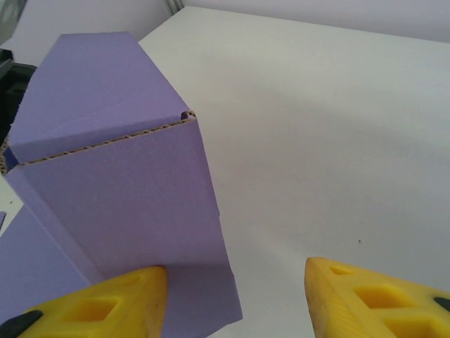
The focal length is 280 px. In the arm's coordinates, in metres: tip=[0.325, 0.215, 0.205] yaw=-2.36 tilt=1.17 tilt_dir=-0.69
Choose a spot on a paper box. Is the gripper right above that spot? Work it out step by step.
Paper box: pixel (111, 179)
Where the gripper would land: (237, 284)
Offset right in the image ≈ -0.019 m
Offset up in the image ≈ 0.009 m
Image right, in the arm's axes = (cos(yaw), sin(yaw)) = (cos(-2.36), sin(-2.36)) = (-0.710, -0.704)
Image up, in the arm's axes = (-sin(yaw), cos(yaw)) = (0.704, -0.710)
Move = offset right * image right + offset up * image up = -0.019 * (-0.710, -0.704) + 0.009 * (0.704, -0.710) = (0.020, 0.007) m
New position = tip + move = (0.325, 0.215) + (0.020, 0.007) = (0.345, 0.222) m
Distance to move = sqrt(0.020^2 + 0.007^2) = 0.021 m
Lined up (within 0.02 m)? 0.021 >= 0.02, so no
